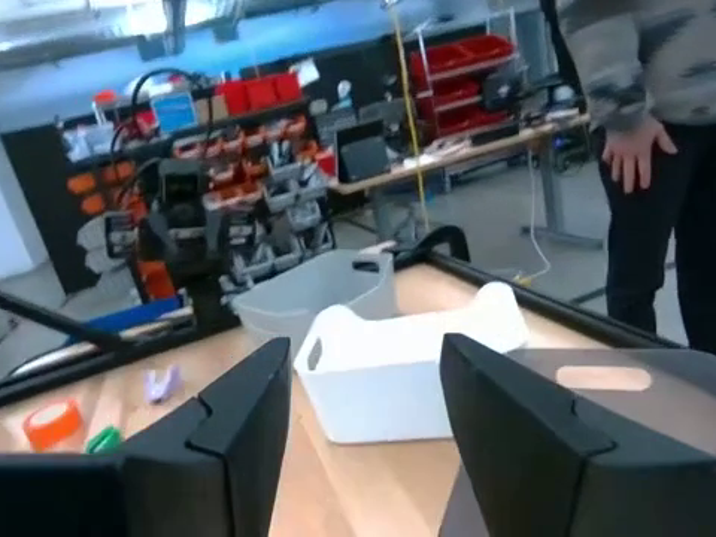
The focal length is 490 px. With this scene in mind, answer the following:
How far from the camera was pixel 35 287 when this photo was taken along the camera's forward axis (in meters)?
4.03

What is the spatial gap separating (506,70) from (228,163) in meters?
2.97

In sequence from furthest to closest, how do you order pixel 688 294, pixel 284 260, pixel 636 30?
pixel 284 260 → pixel 688 294 → pixel 636 30

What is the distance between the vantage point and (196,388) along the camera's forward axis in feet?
1.95

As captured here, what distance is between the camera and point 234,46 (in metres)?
4.60

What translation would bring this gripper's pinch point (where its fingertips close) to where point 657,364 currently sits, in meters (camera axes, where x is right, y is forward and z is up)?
(0.193, 0.221, -0.044)

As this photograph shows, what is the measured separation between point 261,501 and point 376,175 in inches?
100.96

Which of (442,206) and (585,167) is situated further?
(442,206)

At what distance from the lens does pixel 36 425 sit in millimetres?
537

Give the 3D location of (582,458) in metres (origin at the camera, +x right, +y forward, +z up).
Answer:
(0.027, 0.060, -0.023)

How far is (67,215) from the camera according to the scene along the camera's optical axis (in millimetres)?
3865

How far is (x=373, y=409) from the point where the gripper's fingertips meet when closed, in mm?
318

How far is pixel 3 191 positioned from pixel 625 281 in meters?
5.06

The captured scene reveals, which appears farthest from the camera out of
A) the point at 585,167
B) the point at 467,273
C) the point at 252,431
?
the point at 585,167

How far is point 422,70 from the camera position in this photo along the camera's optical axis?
4.49 metres

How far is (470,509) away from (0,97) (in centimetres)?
537.2

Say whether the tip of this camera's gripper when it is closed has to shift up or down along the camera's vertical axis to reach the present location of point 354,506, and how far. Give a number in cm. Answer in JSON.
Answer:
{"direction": "down", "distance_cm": 16.1}

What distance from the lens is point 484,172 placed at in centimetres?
563.0

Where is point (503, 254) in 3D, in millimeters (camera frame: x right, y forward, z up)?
(977, 3371, 97)

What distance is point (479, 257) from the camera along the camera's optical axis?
341.3cm

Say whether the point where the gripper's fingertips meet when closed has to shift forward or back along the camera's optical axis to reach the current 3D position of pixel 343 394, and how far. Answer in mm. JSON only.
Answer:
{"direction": "forward", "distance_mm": 298}

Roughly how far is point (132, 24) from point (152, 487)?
5.31m

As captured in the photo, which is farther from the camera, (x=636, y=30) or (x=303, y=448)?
(x=636, y=30)

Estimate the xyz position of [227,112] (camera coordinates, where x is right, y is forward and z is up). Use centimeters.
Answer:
(-63.4, 229.1, 75.4)

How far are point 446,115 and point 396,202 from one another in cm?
121.3

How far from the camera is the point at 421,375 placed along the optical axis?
1.277 feet

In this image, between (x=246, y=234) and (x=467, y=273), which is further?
(x=467, y=273)
